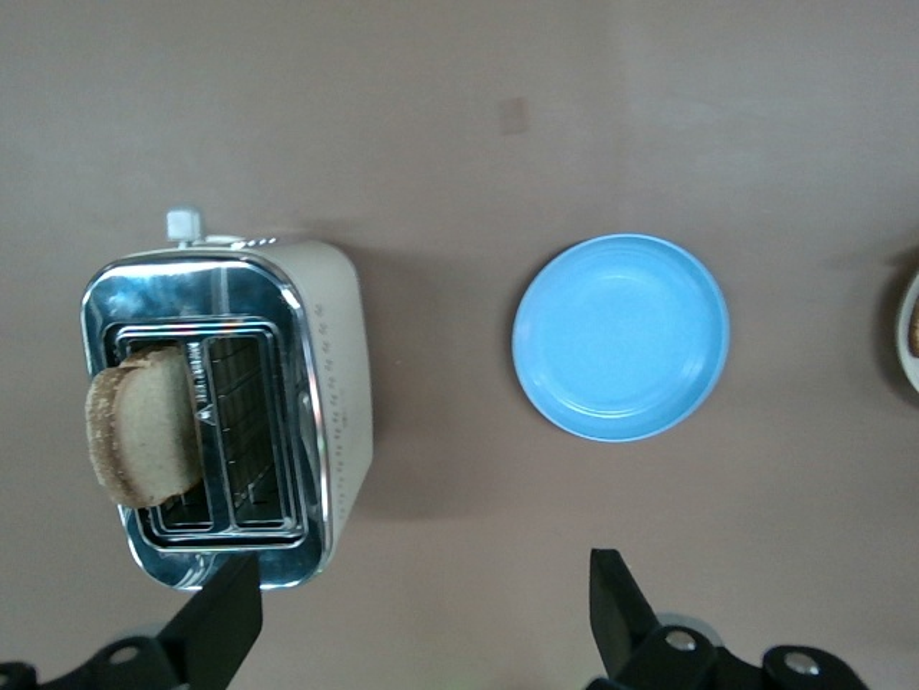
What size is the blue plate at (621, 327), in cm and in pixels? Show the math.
Actual size ≈ 20.1 cm
Edges: (513, 337), (728, 337)
Size in pixels = 728 - 513 = 215 px
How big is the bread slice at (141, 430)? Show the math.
Actual size ≈ 9.7 cm
Edges: (131, 355), (152, 504)
Size in pixels = √((152 - 131)² + (504 - 355)²) = 150 px
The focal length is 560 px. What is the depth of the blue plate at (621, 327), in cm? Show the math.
Depth = focal length · actual size / size in pixels = 560 · 20.1 / 215 = 52.4 cm
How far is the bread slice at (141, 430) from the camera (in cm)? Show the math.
Depth = focal length · actual size / size in pixels = 560 · 9.7 / 150 = 36.2 cm
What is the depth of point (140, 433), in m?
0.344
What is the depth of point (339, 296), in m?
0.442
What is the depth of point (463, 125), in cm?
49.6
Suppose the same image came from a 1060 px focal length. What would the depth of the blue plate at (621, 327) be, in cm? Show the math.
Depth = focal length · actual size / size in pixels = 1060 · 20.1 / 215 = 99.1 cm
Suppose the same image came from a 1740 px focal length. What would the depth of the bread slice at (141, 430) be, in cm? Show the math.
Depth = focal length · actual size / size in pixels = 1740 · 9.7 / 150 = 112.5 cm
